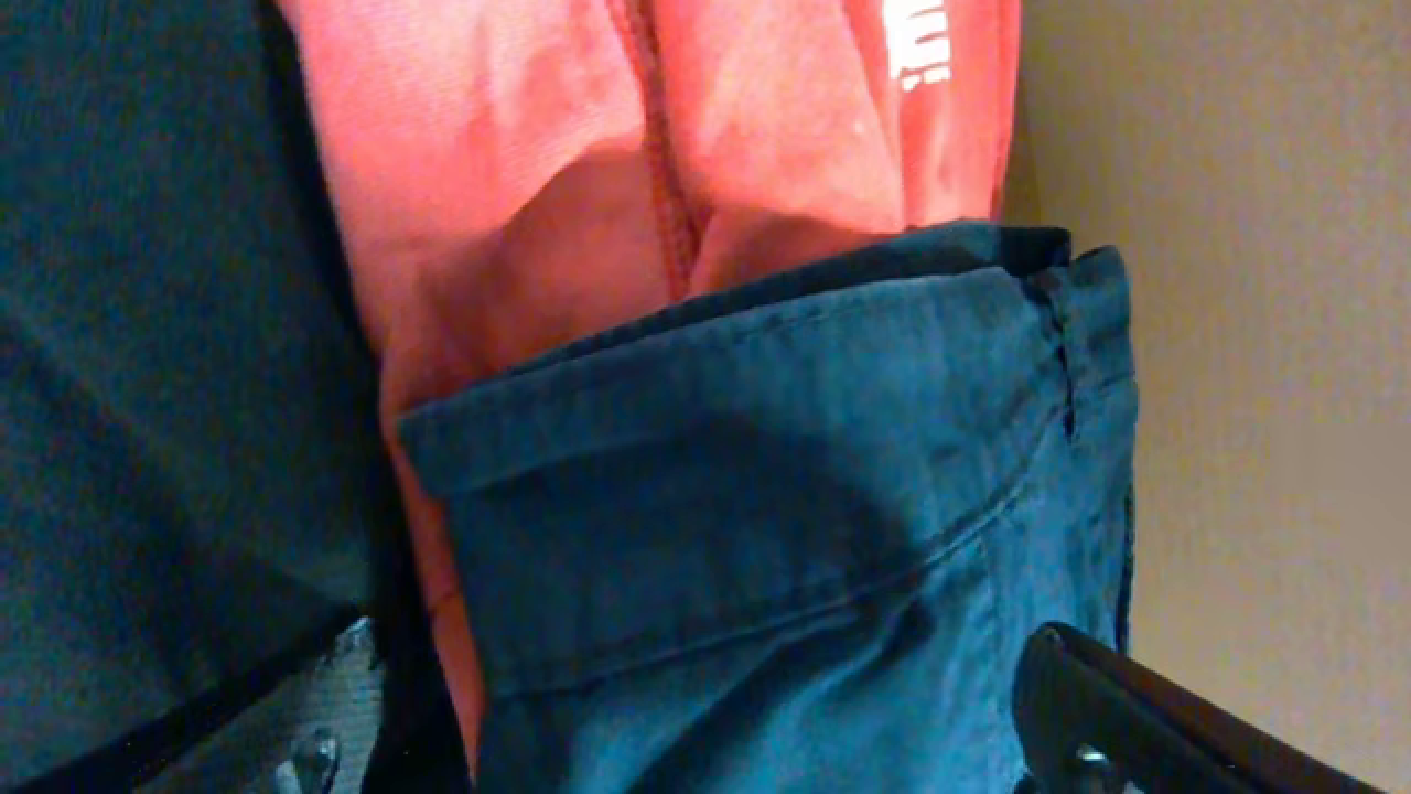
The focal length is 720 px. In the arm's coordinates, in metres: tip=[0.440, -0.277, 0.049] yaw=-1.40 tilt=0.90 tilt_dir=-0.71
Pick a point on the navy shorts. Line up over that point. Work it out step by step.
Navy shorts: at (816, 508)
Spot straight below the gripper: (697, 657)
Offset right in the image: about 0.012 m
Offset up in the image: about 0.020 m
Image right, in the arm's axes = (cos(yaw), sin(yaw)) = (cos(-1.40), sin(-1.40)) = (0.170, -0.985)
Image up, in the arm's axes = (-sin(yaw), cos(yaw)) = (0.985, 0.170)
Move = offset right * image right + offset up * image up = 0.012 * (0.170, -0.985) + 0.020 * (0.985, 0.170) = (0.022, -0.008) m
Goal = tip + move = (0.440, -0.277) + (0.022, -0.008) = (0.462, -0.285) m
Length of the move = sqrt(0.022^2 + (-0.008)^2) = 0.023 m
Lined up before the move (within 0.02 m)? 0.023 >= 0.02, so no
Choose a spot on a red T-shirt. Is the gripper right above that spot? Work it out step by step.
Red T-shirt: at (664, 201)
Spot straight below the gripper: (697, 657)
Offset right in the image: about 0.002 m
Offset up in the image: about 0.066 m
Image right, in the arm's axes = (cos(yaw), sin(yaw)) = (cos(-1.40), sin(-1.40)) = (0.170, -0.985)
Image up, in the arm's axes = (-sin(yaw), cos(yaw)) = (0.985, 0.170)
Move = offset right * image right + offset up * image up = 0.002 * (0.170, -0.985) + 0.066 * (0.985, 0.170) = (0.065, 0.009) m
Goal = tip + move = (0.440, -0.277) + (0.065, 0.009) = (0.505, -0.268) m
Length of the move = sqrt(0.065^2 + 0.009^2) = 0.066 m
Lined up (within 0.02 m)? 0.066 >= 0.02, so no
